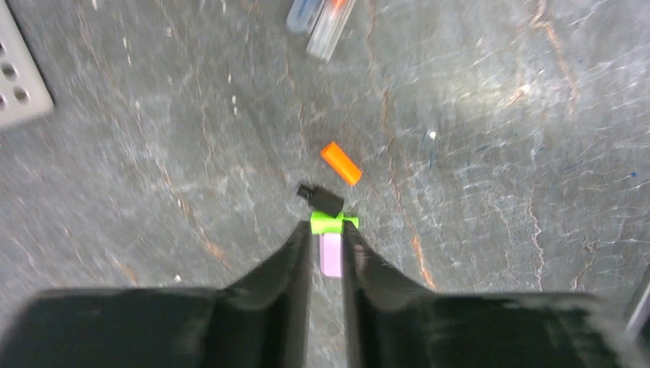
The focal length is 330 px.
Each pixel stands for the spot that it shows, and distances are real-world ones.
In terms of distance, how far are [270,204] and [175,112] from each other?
9.3 cm

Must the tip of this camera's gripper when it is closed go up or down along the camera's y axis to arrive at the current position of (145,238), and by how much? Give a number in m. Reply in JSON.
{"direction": "down", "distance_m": 0.029}

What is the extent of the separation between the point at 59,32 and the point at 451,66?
0.821 feet

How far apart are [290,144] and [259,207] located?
0.060 meters

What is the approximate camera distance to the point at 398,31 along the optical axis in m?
0.188

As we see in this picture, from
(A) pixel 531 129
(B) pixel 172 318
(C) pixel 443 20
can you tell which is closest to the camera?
(B) pixel 172 318

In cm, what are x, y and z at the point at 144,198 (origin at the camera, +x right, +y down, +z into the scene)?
(-15.1, 1.1, 26.8)

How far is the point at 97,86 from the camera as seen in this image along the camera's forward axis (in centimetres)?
22.8

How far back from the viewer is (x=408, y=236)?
0.251m

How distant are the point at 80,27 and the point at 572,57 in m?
0.299

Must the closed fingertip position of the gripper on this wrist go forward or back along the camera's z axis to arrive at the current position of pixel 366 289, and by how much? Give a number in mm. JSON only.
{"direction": "back", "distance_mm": 74}

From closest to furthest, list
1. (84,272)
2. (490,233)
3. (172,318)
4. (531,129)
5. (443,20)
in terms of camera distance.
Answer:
(172,318) → (443,20) → (531,129) → (490,233) → (84,272)

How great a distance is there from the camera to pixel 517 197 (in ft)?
0.738

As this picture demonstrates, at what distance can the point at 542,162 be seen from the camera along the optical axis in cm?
21.2

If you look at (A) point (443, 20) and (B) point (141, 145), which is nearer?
(A) point (443, 20)

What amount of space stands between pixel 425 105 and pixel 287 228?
0.450 ft

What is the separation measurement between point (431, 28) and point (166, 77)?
0.557ft

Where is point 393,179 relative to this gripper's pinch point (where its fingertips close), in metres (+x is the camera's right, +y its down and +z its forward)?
(0.046, -0.023, 0.081)

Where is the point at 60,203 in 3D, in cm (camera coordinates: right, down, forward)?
(-23.3, 1.6, 28.3)

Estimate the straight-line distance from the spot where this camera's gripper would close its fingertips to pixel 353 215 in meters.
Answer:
0.102

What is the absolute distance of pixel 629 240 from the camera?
22.8 cm

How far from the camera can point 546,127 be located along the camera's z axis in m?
0.202

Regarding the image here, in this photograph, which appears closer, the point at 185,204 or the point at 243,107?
the point at 243,107

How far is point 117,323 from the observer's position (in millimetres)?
33

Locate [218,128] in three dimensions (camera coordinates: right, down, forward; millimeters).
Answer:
(-78, -40, 231)

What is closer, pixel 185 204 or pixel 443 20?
pixel 443 20

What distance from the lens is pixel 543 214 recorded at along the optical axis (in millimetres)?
228
